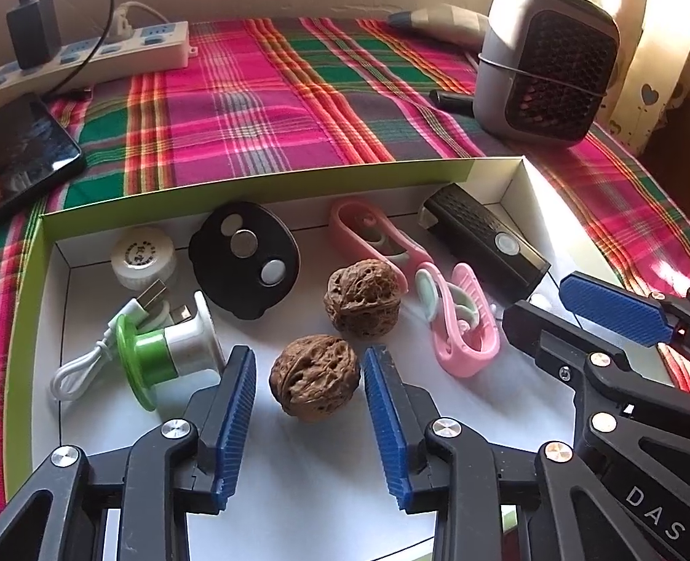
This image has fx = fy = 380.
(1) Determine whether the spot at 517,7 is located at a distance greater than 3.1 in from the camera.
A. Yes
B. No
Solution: A. Yes
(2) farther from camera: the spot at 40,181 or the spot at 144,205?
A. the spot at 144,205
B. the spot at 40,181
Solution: B. the spot at 40,181
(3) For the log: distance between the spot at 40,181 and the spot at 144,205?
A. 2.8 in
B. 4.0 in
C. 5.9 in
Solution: B. 4.0 in
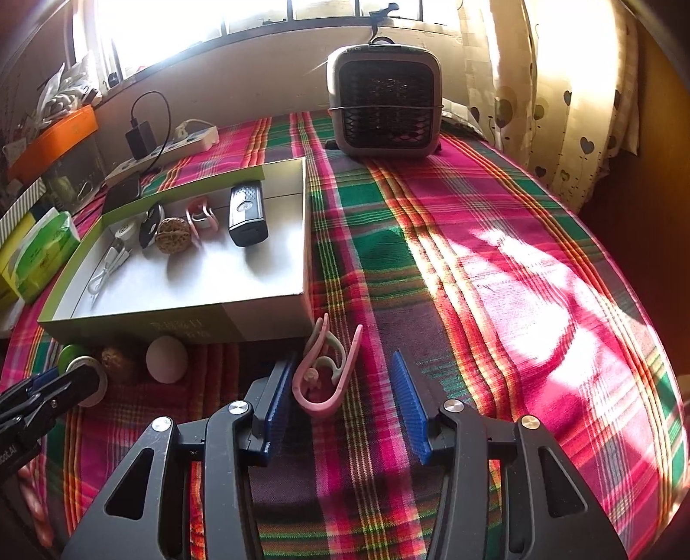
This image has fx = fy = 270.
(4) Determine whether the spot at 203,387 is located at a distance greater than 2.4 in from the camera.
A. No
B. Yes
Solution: B. Yes
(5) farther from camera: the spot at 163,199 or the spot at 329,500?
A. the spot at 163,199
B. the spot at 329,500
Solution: A. the spot at 163,199
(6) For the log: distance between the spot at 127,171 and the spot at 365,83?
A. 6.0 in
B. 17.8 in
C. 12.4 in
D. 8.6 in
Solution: B. 17.8 in
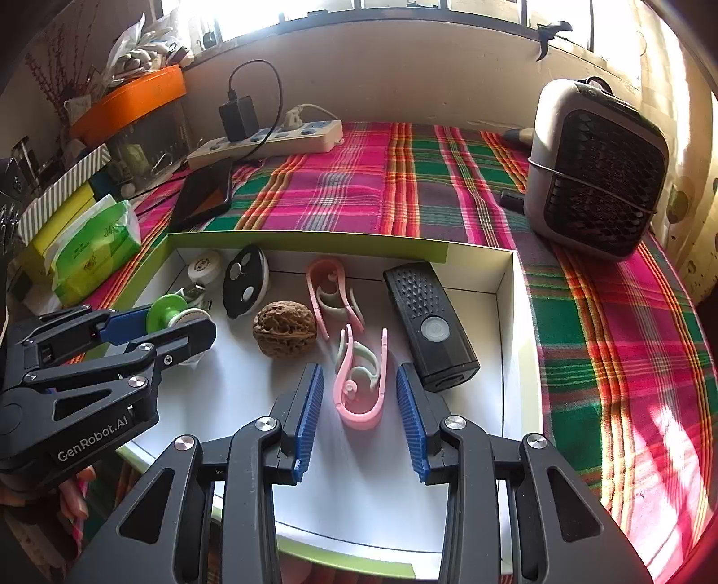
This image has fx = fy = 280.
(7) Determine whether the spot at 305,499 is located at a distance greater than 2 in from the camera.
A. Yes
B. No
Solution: A. Yes
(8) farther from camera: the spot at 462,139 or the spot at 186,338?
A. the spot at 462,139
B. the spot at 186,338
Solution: A. the spot at 462,139
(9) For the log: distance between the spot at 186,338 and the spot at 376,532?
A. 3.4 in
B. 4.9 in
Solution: B. 4.9 in
